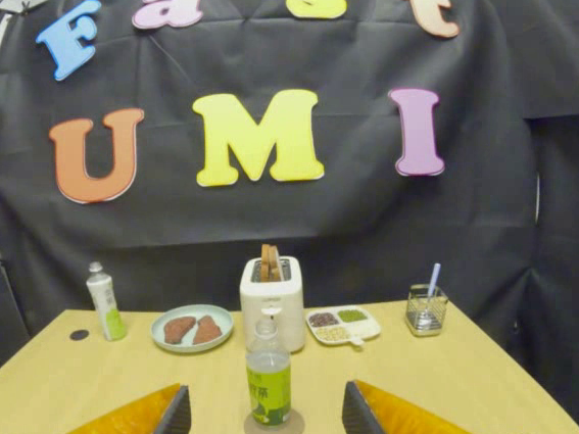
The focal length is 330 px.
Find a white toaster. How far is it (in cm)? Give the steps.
Location: (277, 294)
Edge pixels: (241, 307), (302, 302)
Size in the image = sqrt((302 - 241)**2 + (307 - 302)**2) = 61 px
Actual size ~ 11.3 cm
Distance = focal length * actual size / size in the image = 330 * 11.3 / 61 = 61.1 cm
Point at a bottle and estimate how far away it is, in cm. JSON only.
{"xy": [100, 281], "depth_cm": 65.5}
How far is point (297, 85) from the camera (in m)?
0.770
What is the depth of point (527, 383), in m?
0.415
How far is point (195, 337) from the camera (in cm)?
68.5
